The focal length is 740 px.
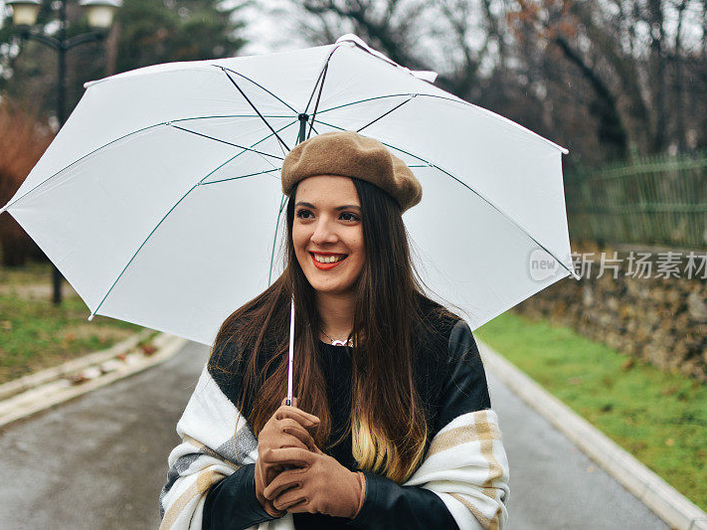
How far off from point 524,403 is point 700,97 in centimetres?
893

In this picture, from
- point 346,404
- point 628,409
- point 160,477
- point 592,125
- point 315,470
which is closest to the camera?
point 315,470

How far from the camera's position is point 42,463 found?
228 inches

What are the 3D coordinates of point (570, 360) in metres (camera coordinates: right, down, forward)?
(3.22, 1.42, 11.02)

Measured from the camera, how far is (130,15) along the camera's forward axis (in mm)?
31310

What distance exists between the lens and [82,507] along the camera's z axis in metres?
4.98

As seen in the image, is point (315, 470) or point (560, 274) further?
point (560, 274)

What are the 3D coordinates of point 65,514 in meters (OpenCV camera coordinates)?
(-1.89, 1.64, 4.86)

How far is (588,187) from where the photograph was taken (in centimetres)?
1329

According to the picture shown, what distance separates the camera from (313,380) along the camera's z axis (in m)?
2.10

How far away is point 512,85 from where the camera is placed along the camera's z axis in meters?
22.5

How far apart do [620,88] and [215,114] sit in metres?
17.1

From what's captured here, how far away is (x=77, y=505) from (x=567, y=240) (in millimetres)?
3958

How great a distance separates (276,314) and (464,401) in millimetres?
628

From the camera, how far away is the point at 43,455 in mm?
5987

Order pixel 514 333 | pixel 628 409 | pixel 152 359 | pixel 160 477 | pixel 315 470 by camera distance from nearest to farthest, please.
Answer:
pixel 315 470, pixel 160 477, pixel 628 409, pixel 152 359, pixel 514 333

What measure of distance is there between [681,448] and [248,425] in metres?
5.52

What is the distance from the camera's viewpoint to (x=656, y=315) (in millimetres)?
9641

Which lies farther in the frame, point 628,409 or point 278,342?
point 628,409

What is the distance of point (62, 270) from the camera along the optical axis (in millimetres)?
2600

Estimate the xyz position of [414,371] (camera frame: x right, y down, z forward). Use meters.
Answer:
(0.17, 0.31, 2.13)

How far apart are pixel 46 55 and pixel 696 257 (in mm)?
31499

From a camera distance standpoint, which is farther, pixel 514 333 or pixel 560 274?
pixel 514 333
